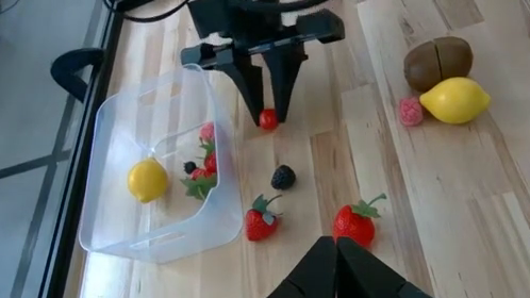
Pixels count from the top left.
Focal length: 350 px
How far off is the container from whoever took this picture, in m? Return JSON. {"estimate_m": 0.472}
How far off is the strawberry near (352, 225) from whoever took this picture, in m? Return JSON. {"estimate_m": 0.294}
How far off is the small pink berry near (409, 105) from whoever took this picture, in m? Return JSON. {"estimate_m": 0.342}
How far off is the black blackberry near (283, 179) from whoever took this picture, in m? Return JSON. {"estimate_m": 0.350}
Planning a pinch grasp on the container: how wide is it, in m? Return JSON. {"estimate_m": 0.163}
